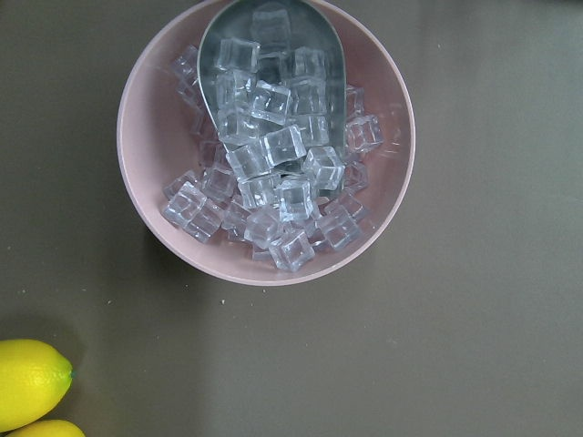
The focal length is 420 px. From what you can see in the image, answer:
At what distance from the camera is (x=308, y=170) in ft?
0.963

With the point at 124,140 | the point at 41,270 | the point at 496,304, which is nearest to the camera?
the point at 124,140

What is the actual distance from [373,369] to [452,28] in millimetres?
322

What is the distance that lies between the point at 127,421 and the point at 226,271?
19.0 centimetres

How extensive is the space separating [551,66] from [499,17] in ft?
0.220

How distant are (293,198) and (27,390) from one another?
246mm

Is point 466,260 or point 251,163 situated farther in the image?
point 466,260

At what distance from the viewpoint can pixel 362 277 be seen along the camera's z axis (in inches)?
15.04

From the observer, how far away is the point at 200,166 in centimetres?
35.4

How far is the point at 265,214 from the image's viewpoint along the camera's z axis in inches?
11.73

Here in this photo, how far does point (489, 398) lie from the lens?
388 millimetres

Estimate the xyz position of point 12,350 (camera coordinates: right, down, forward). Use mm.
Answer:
(-216, 103, 323)

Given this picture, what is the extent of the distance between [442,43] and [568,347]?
308mm

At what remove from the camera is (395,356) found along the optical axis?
0.383 meters

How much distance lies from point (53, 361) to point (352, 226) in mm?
258

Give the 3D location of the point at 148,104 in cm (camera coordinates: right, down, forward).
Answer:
(-10.3, -8.1, 30.1)

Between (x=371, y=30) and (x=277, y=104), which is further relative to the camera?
(x=371, y=30)

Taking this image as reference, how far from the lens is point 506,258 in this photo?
391 millimetres

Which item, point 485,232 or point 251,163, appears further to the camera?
point 485,232

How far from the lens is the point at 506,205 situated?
39.1cm

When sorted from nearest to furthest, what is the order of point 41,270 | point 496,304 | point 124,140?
point 124,140
point 41,270
point 496,304

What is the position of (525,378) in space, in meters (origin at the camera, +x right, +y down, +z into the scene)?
(0.216, 0.150, 0.390)

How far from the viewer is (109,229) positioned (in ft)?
1.209
